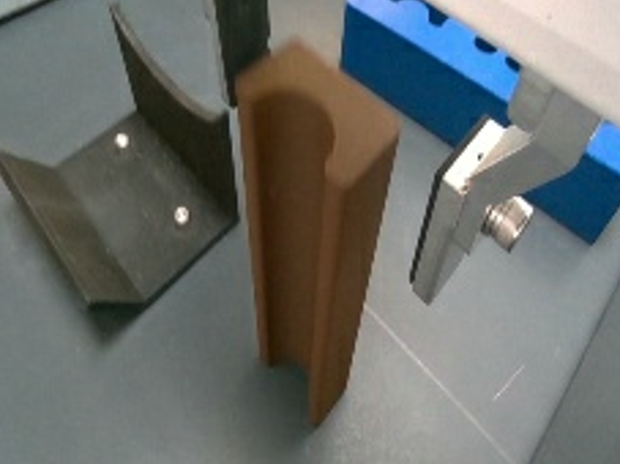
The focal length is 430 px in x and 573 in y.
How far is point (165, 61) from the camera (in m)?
0.38
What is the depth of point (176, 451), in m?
0.23
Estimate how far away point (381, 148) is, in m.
0.12
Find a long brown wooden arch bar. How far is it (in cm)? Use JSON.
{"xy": [318, 151], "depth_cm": 14.3}
